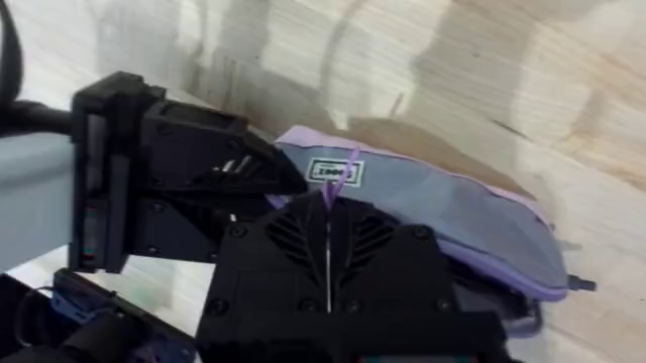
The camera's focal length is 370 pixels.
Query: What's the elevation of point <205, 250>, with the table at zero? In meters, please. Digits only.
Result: 0.125
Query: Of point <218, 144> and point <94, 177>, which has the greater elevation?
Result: point <94, 177>
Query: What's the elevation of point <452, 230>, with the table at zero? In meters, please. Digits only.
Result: 0.079
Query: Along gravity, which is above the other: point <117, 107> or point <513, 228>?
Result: point <117, 107>
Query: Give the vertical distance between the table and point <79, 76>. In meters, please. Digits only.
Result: 0.000
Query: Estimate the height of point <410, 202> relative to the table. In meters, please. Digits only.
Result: 0.068
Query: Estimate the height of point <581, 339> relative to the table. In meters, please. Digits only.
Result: 0.000
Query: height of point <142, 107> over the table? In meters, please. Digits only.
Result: 0.131
